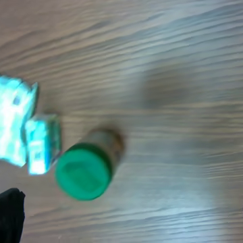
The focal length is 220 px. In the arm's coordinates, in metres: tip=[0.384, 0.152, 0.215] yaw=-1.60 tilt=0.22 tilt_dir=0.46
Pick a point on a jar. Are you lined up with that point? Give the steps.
Jar: at (84, 172)
Spot straight below the gripper: (157, 109)
Offset right in the picture ≈ -0.079 m
Offset up in the picture ≈ -0.061 m
Picture right, in the arm's axes = (cos(yaw), sin(yaw)) = (cos(-1.60), sin(-1.60)) = (-0.029, -1.000)
Picture up, in the arm's axes = (-sin(yaw), cos(yaw)) = (1.000, -0.029)
Move = offset right × picture right + offset up × picture up = -0.079 × (-0.029, -1.000) + (-0.061) × (1.000, -0.029) = (-0.059, 0.081) m
Target = tip + move = (0.384, 0.152) + (-0.059, 0.081) = (0.325, 0.233) m
Length of the move = √((-0.059)² + 0.081²) = 0.100 m
Lined up (within 0.02 m)? 0.100 ≥ 0.02, so no
